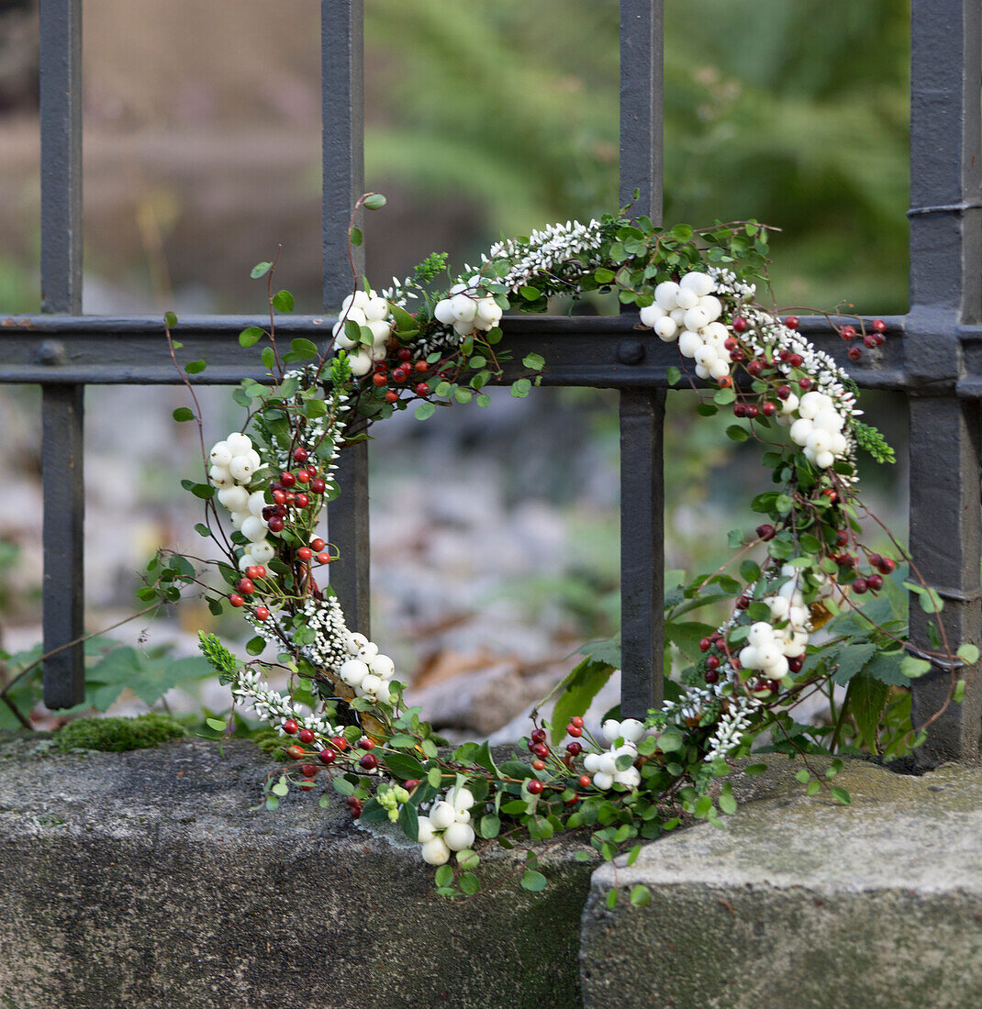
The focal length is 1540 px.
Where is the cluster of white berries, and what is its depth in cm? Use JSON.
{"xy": [239, 496], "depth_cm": 66.6}
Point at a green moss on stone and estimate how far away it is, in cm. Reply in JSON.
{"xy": [119, 733], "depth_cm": 75.9}
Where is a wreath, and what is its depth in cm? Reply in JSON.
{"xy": [451, 370], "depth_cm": 69.0}
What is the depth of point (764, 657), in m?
0.606
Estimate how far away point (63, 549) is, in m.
0.758
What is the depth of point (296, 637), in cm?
66.2
